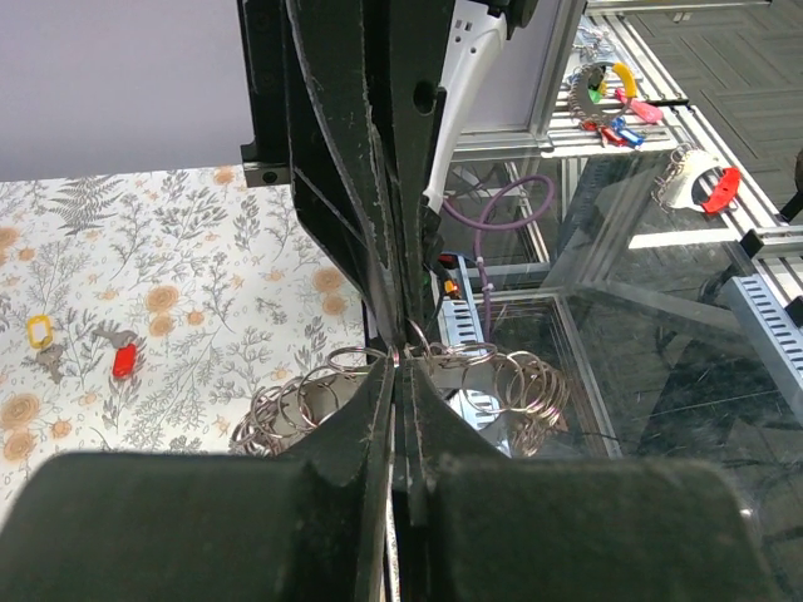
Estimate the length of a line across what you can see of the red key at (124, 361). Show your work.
Physical span ≈ 4.1 cm
Edge pixels: (120, 378), (129, 343)
Apparent span = √((129 - 120)² + (378 - 343)²) = 36 px
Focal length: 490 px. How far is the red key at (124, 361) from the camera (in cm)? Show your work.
Depth = focal length × physical span / apparent span = 490 × 4.1 / 36 = 55.8 cm
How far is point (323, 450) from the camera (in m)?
0.08
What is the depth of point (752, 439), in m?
0.50
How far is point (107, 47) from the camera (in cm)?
62.8
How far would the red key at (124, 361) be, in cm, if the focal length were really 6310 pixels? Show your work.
Depth = focal length × physical span / apparent span = 6310 × 4.1 / 36 = 718.6 cm
